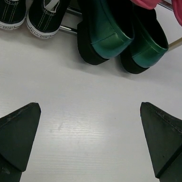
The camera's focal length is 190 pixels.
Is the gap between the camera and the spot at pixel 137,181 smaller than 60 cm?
yes
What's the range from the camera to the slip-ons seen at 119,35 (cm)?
about 32.8 cm
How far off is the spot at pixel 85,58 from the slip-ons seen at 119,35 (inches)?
about 3.5 in
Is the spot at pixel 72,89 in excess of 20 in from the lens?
no
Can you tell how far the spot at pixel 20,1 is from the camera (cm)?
about 30.5 cm
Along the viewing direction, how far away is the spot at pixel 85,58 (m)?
about 0.382 m
